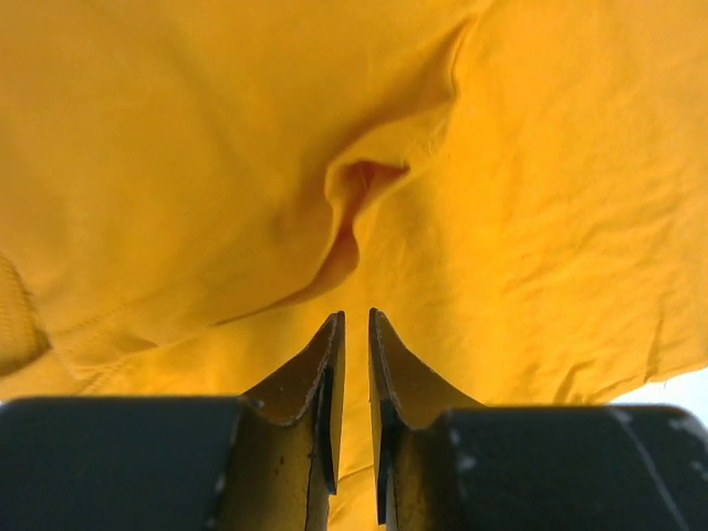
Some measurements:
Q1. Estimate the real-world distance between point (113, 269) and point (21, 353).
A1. 5.4 cm

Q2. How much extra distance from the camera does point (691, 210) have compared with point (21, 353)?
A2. 2.7 cm

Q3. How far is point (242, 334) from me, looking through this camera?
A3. 17.9 cm

